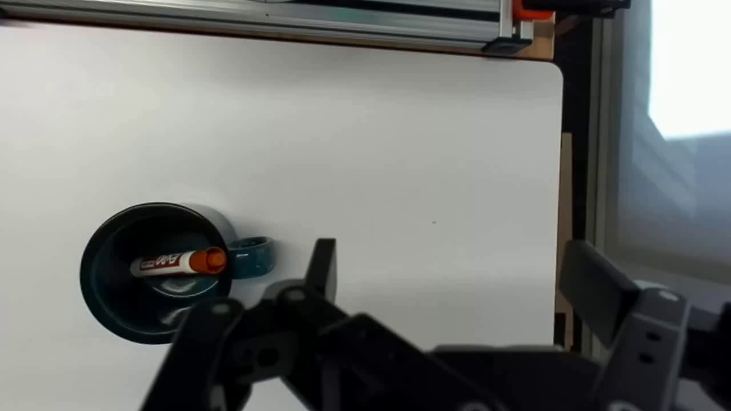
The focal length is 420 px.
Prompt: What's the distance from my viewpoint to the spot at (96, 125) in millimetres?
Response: 379 millimeters

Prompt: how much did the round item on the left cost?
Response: Can't tell its price from a photo.

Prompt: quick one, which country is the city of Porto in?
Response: Portugal

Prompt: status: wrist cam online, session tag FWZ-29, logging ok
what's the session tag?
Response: FWZ-29

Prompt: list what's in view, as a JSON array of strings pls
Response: ["dark teal mug", "marker with orange cap", "white tabletop", "black gripper", "metal rail"]

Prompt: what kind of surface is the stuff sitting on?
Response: It's on a smooth white tabletop with a rounded corner.

